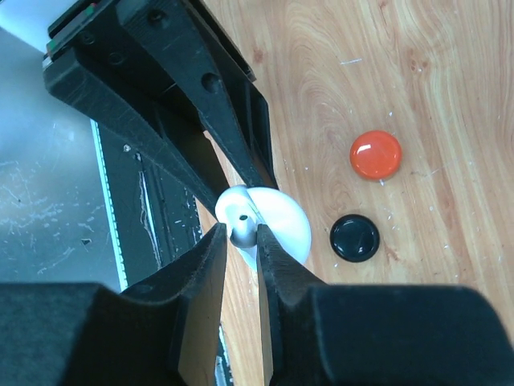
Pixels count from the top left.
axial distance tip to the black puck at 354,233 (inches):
3
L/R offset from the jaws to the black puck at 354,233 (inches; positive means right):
4
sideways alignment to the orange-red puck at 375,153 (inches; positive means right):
5
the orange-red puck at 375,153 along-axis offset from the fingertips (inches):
6
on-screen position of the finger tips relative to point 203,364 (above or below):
above
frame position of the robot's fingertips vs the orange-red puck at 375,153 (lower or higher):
lower
